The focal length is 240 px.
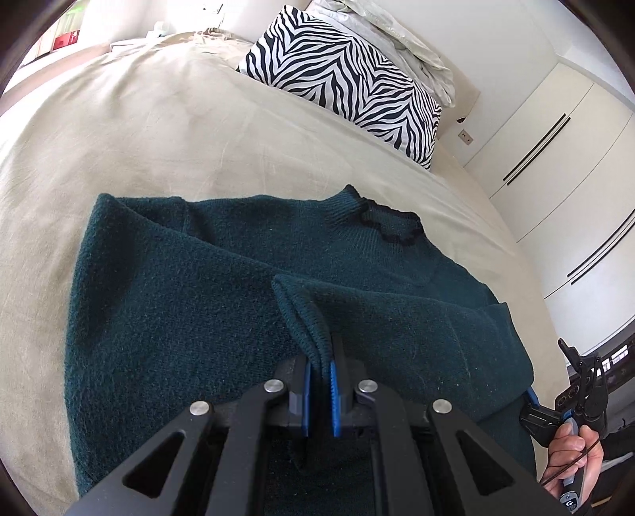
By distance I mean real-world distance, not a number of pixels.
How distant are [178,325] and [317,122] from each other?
390 mm

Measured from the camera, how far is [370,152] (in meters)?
0.392

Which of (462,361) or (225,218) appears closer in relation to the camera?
(225,218)

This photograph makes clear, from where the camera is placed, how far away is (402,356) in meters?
0.144

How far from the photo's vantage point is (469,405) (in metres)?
0.147

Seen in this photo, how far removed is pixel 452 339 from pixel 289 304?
0.139 meters

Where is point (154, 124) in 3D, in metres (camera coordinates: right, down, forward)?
(-0.164, -0.150, 0.167)

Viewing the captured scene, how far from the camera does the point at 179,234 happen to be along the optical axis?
0.385 feet

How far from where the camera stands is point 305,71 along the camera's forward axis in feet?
1.350

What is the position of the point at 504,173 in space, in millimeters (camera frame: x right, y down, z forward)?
(1503, -812, 1399)

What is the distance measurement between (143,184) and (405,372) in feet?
0.716

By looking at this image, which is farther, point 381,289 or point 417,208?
point 417,208

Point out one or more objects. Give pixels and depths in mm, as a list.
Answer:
- dark green knit sweater (190, 286): 110 mm
- beige bed sheet (158, 131): 164 mm
- zebra-print pillow (345, 75): 433 mm
- ribbed sleeve cuff (305, 313): 123 mm

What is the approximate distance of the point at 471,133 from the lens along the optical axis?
150.6cm

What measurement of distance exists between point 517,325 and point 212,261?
53.9 cm

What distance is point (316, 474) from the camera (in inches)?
3.34

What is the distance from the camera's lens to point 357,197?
0.216 m

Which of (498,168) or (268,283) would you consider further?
(498,168)
